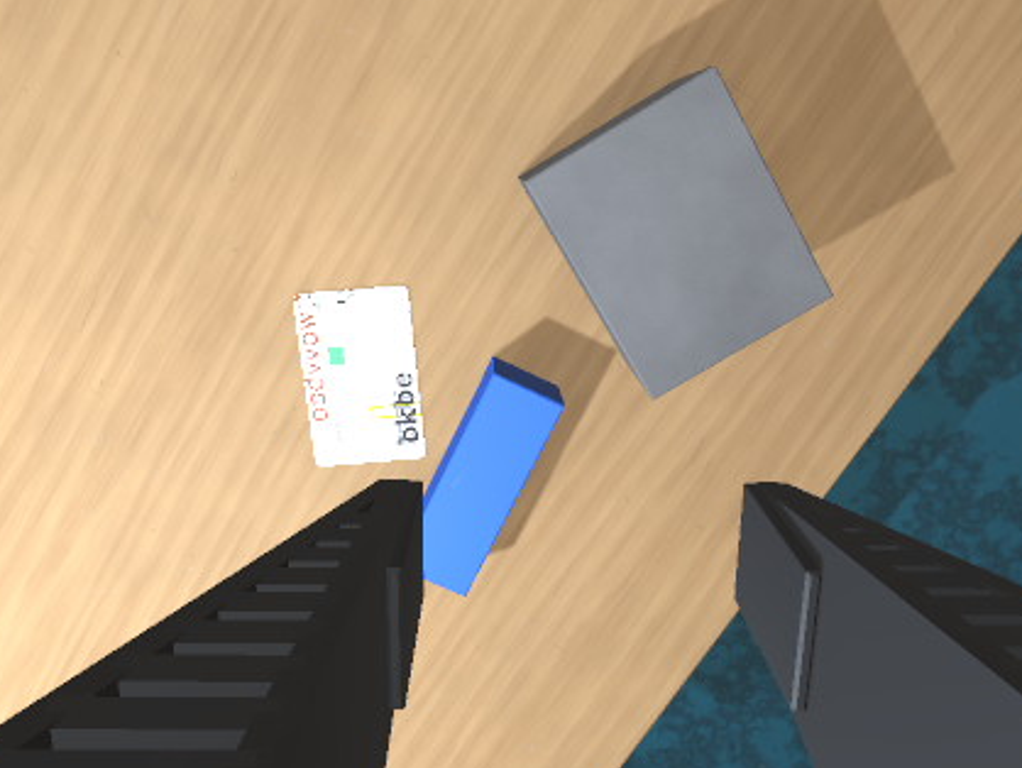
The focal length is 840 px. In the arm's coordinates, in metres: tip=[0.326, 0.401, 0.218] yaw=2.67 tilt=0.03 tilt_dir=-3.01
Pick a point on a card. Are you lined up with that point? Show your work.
Card: pixel (360, 375)
Going straight down, the gripper lands at: (508, 261)
Offset right in the picture ≈ -0.071 m
Offset up in the picture ≈ -0.055 m
Picture right, in the arm's axes = (cos(yaw), sin(yaw)) = (cos(2.67), sin(2.67)) = (-0.891, 0.454)
Picture up, in the arm's axes = (-sin(yaw), cos(yaw)) = (-0.454, -0.891)
Move = offset right × picture right + offset up × picture up = -0.071 × (-0.891, 0.454) + (-0.055) × (-0.454, -0.891) = (0.088, 0.017) m
Target = tip + move = (0.326, 0.401) + (0.088, 0.017) = (0.414, 0.418) m
Length of the move = √(0.088² + 0.017²) = 0.090 m
Lined up (within 0.02 m)? 0.090 ≥ 0.02, so no
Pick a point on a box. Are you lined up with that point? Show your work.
Box: pixel (678, 231)
Going straight down, the gripper lands at: (508, 261)
Offset right in the picture ≈ 0.063 m
Offset up in the picture ≈ 0.021 m
Picture right, in the arm's axes = (cos(yaw), sin(yaw)) = (cos(2.67), sin(2.67)) = (-0.891, 0.454)
Picture up, in the arm's axes = (-sin(yaw), cos(yaw)) = (-0.454, -0.891)
Move = offset right × picture right + offset up × picture up = 0.063 × (-0.891, 0.454) + 0.021 × (-0.454, -0.891) = (-0.066, 0.010) m
Target = tip + move = (0.326, 0.401) + (-0.066, 0.010) = (0.260, 0.411) m
Length of the move = √((-0.066)² + 0.010²) = 0.067 m
Lined up (within 0.02 m)? 0.067 ≥ 0.02, so no
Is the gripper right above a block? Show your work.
Block: pixel (485, 470)
Going straight down, the gripper lands at: (508, 261)
Offset right in the picture ≈ -0.011 m
Offset up in the picture ≈ -0.091 m
Picture right, in the arm's axes = (cos(yaw), sin(yaw)) = (cos(2.67), sin(2.67)) = (-0.891, 0.454)
Picture up, in the arm's axes = (-sin(yaw), cos(yaw)) = (-0.454, -0.891)
Move = offset right × picture right + offset up × picture up = -0.011 × (-0.891, 0.454) + (-0.091) × (-0.454, -0.891) = (0.051, 0.076) m
Target = tip + move = (0.326, 0.401) + (0.051, 0.076) = (0.377, 0.477) m
Length of the move = √(0.051² + 0.076²) = 0.092 m
Lined up (within 0.02 m)? 0.092 ≥ 0.02, so no
